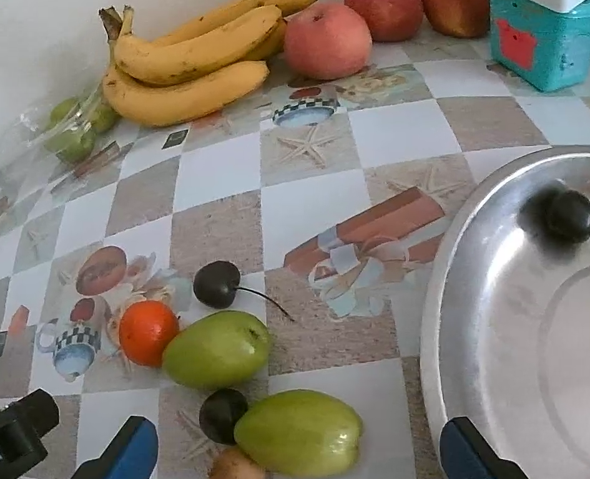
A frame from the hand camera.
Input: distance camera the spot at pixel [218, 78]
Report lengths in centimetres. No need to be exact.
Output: Looks like 31 centimeters.
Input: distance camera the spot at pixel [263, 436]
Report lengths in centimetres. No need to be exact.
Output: Looks like 14 centimeters.
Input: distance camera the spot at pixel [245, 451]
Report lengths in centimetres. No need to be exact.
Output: Looks like 14 centimeters.
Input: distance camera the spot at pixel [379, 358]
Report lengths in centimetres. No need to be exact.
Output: Looks like 17 centimeters.
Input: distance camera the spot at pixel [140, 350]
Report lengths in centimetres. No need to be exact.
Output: Looks like 19 centimeters.
